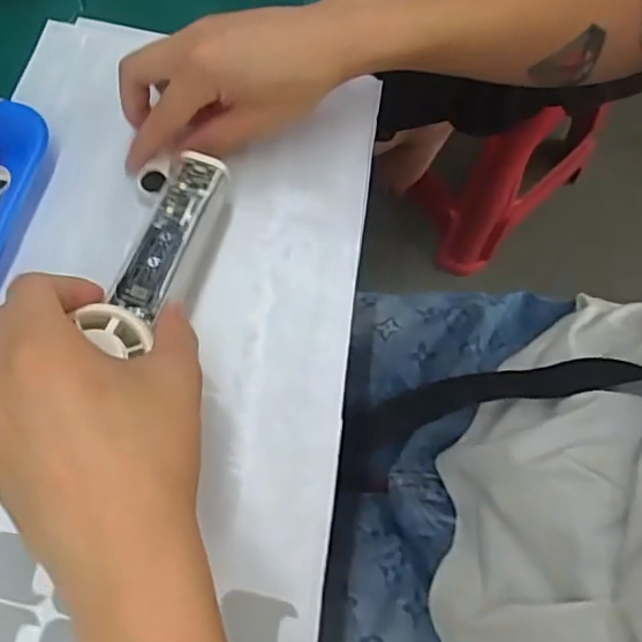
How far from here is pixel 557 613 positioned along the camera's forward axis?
43.0 centimetres

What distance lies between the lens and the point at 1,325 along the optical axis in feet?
0.804

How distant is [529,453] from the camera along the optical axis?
0.454 m

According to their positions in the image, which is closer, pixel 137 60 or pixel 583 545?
pixel 137 60

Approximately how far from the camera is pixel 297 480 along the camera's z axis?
0.329m

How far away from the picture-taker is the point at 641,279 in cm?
133.5

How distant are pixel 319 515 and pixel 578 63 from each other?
0.290 metres

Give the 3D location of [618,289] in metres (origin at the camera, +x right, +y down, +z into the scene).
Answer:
(0.561, -0.083, 1.347)

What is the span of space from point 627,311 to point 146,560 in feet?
1.387

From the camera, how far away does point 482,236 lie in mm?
1080

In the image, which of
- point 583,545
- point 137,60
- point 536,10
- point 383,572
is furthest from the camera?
point 383,572

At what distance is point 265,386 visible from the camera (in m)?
0.341

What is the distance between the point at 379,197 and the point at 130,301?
0.799m

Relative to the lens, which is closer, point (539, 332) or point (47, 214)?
point (47, 214)

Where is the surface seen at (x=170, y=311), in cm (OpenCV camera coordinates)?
(-7.2, -0.7, 30.0)

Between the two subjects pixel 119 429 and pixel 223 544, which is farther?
pixel 223 544

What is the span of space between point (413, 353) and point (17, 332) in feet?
1.130

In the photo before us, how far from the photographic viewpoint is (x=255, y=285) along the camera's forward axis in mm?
355

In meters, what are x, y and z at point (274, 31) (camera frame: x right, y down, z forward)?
(-0.024, -0.152, 0.312)

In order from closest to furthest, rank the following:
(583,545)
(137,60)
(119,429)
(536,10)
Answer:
(119,429) → (137,60) → (536,10) → (583,545)

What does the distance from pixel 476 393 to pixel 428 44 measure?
247 mm

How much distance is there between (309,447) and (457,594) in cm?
19.2

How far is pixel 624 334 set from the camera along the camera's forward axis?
1.642 feet
